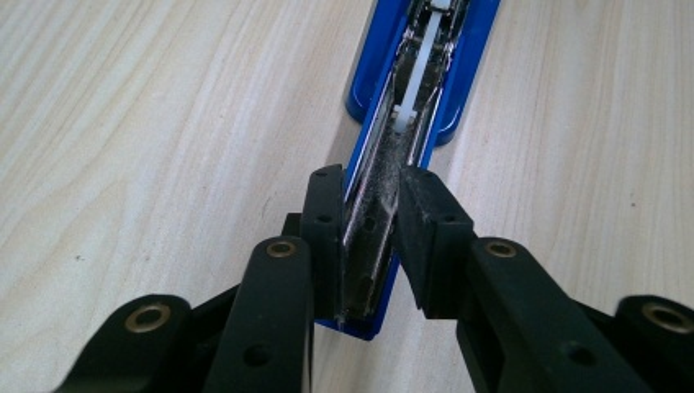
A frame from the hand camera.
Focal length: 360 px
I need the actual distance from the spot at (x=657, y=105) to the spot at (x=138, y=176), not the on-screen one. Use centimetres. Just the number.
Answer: 23.9
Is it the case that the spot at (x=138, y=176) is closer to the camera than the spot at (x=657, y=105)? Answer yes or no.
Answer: Yes
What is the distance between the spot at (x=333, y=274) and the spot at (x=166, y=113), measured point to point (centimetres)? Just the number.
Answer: 11.7
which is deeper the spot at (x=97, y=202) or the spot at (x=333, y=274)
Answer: spot at (x=97, y=202)
